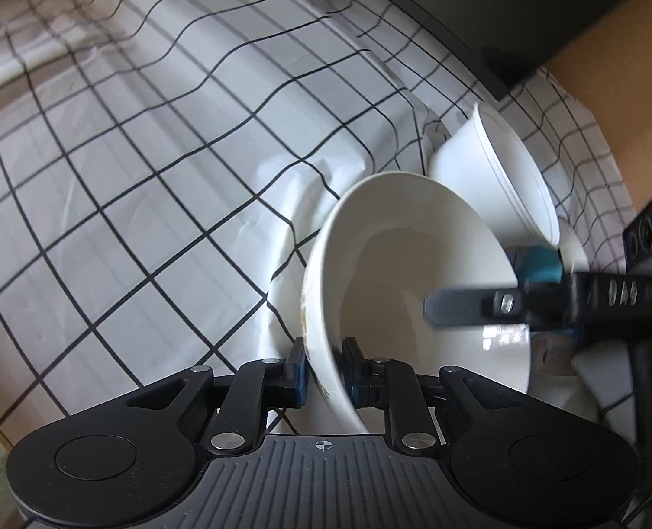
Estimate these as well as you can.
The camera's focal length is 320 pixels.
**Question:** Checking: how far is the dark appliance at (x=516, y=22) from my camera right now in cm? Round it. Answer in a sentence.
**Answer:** The dark appliance at (x=516, y=22) has a depth from the camera of 21 cm.

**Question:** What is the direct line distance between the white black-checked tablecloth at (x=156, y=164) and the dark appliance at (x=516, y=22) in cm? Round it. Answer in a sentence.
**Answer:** The segment joining the white black-checked tablecloth at (x=156, y=164) and the dark appliance at (x=516, y=22) has a length of 34 cm.

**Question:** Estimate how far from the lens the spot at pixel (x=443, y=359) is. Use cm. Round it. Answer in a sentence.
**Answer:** The distance between the lens and the spot at pixel (x=443, y=359) is 19 cm.

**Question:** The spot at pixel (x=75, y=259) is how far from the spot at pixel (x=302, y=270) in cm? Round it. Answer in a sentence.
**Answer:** The estimated distance from the spot at pixel (x=75, y=259) to the spot at pixel (x=302, y=270) is 13 cm.

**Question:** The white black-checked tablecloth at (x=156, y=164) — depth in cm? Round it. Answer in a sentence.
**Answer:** The camera depth at the white black-checked tablecloth at (x=156, y=164) is 17 cm.

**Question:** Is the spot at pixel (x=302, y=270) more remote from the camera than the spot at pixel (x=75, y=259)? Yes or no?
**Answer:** yes

